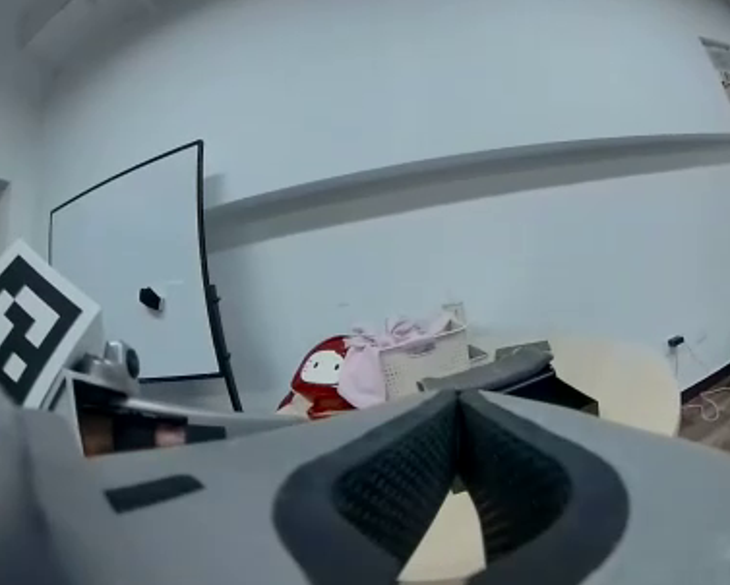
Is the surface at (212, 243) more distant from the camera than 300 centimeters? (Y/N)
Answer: N
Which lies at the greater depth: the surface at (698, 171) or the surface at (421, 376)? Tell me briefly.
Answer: The surface at (698, 171), I'd say.
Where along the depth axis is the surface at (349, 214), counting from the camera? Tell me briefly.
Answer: Maybe 126.6 centimeters.
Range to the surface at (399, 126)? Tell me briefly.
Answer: I'd estimate 106.3 centimeters.
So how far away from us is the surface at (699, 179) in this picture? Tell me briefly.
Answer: Around 83.5 centimeters.
